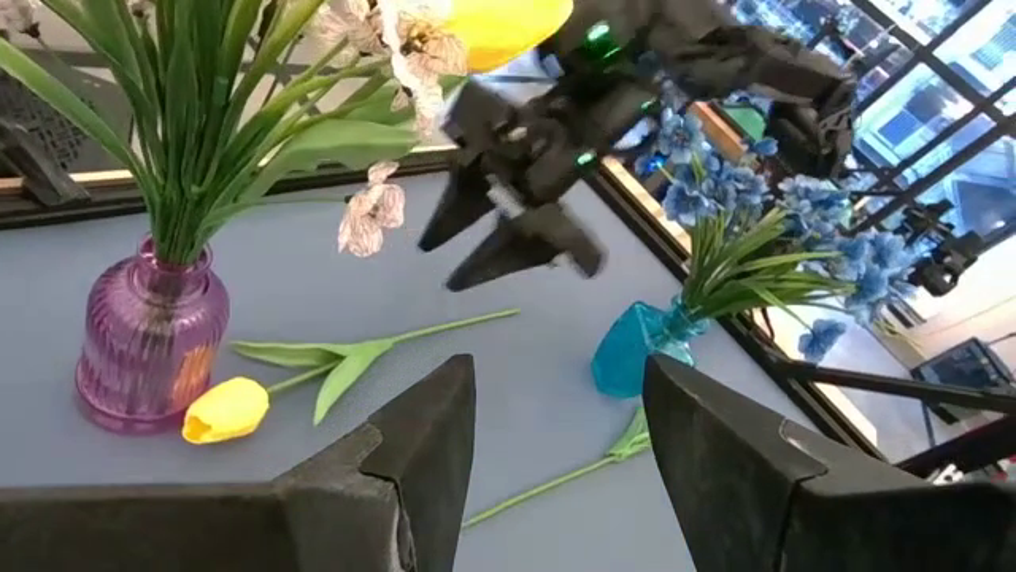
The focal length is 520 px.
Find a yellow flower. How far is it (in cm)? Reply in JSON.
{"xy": [227, 412], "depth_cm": 29.3}
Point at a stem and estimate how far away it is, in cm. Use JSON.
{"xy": [605, 461], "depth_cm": 48.8}
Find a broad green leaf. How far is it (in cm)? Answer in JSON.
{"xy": [343, 375], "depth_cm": 37.4}
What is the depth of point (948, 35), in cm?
351.5
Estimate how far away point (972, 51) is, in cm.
349.0
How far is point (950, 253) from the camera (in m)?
1.84
